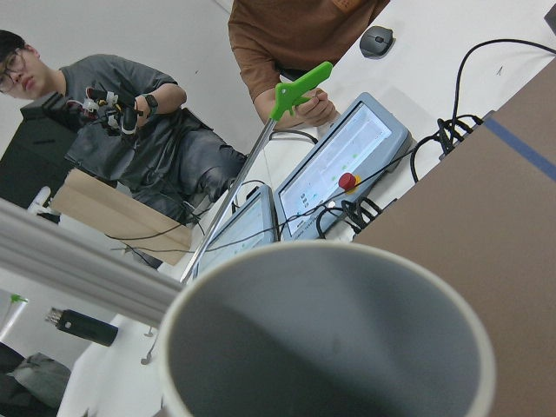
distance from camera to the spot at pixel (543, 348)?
0.279 meters
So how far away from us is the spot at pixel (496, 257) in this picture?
0.339 meters
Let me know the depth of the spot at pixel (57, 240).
0.421 meters
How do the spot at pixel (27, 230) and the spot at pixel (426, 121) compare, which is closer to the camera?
the spot at pixel (27, 230)
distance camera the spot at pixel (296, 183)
0.841 meters
